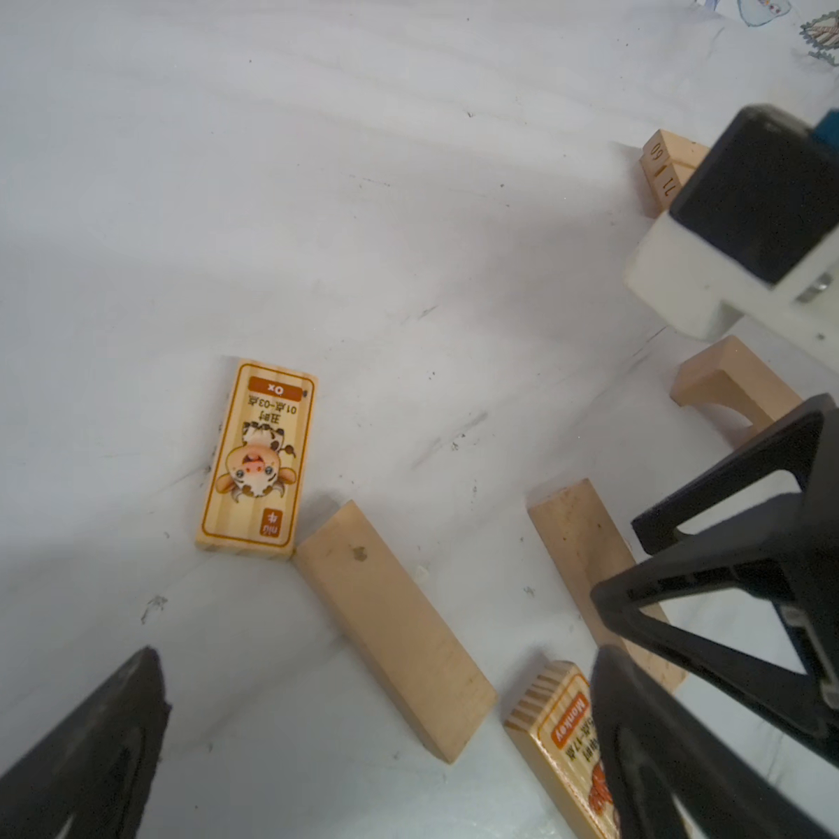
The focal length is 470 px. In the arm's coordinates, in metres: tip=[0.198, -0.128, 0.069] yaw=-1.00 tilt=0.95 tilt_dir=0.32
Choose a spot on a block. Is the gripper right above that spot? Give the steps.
Block: at (421, 665)
Spot straight below the gripper: (310, 667)
Error right in the image: about 0.031 m
Error up in the image: about 0.000 m
Image right, in the arm's axes = (cos(yaw), sin(yaw)) = (cos(-1.00), sin(-1.00)) = (0.540, -0.841)
Image up, in the arm's axes = (-sin(yaw), cos(yaw)) = (0.841, 0.540)
Move = error right * image right + error up * image up = 0.031 * (0.540, -0.841) + 0.000 * (0.841, 0.540) = (0.017, -0.026) m
Goal = tip + move = (0.198, -0.128) + (0.017, -0.026) = (0.215, -0.154) m
Distance to move = sqrt(0.017^2 + (-0.026)^2) = 0.031 m
Lined up (within 0.02 m)? 0.031 >= 0.02, so no
